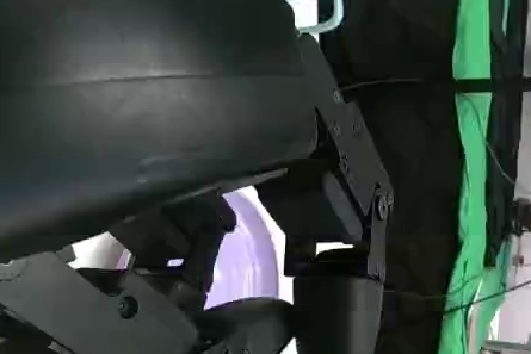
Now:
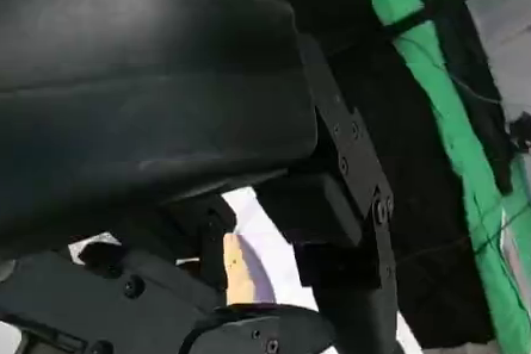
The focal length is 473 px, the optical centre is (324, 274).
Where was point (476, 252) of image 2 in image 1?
[446, 311]
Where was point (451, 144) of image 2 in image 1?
[465, 210]
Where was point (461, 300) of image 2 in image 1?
[413, 349]
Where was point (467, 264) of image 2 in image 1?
[433, 318]
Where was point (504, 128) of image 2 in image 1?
[509, 207]
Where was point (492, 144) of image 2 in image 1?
[495, 219]
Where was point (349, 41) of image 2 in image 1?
[416, 77]
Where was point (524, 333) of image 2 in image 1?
out of view
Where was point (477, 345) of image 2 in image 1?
out of view
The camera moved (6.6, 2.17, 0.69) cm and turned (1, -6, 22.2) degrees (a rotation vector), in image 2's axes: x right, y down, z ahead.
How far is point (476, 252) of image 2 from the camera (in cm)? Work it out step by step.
Match in image 1: (446, 311)
Lens distortion: small
Corrected for the turn = (446, 311) rotated by (-1, 6, -22.2) degrees = (506, 260)
Disparity in x = 506 - 476 = 30 px
Pixels from centre = 506 - 324 = 182 px
Depth = (focal length × move right - pixels from centre × move ahead) / disparity = (473 × 6.6 - 182 × 0.69) / 30 = (3121.8 - 125.58) / 30 = 2996.22 / 30 = 99.9 cm
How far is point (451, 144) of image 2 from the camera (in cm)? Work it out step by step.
Match in image 1: (465, 210)
Lens distortion: small
Corrected for the turn = (465, 210) rotated by (-1, 6, -22.2) degrees = (484, 156)
Disparity in x = 484 - 451 = 33 px
Pixels from centre = 484 - 324 = 160 px
Depth = (focal length × move right - pixels from centre × move ahead) / disparity = (473 × 6.6 - 160 × 0.69) / 33 = (3121.8 - 110.4) / 33 = 3011.4 / 33 = 91.3 cm
